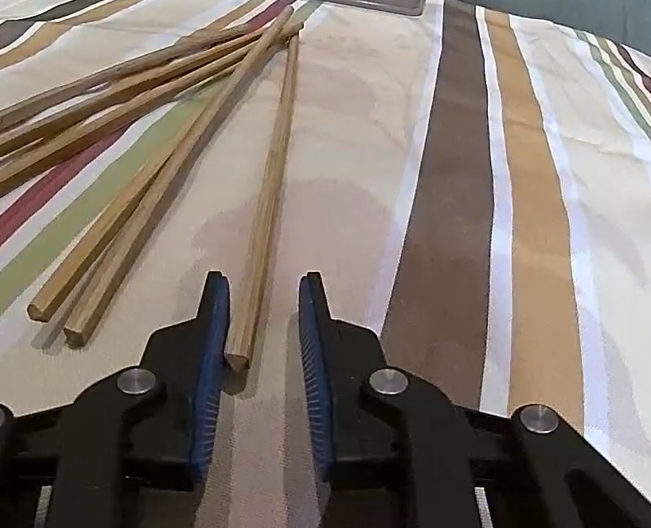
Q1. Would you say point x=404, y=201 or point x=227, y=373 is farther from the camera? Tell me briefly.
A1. Farther: point x=404, y=201

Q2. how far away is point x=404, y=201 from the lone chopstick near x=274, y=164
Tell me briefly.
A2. roughly 2.0 inches

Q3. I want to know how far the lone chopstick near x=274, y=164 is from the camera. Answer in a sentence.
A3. I'd estimate 7.0 inches.

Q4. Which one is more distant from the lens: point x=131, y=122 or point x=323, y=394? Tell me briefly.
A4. Farther: point x=131, y=122

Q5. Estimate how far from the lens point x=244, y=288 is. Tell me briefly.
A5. 5.3 inches or so.

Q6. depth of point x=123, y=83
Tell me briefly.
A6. 8.2 inches, roughly.

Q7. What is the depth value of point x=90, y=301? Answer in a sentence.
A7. It's about 4.8 inches away.

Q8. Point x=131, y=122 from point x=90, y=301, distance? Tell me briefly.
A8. Somewhere around 4.0 inches.

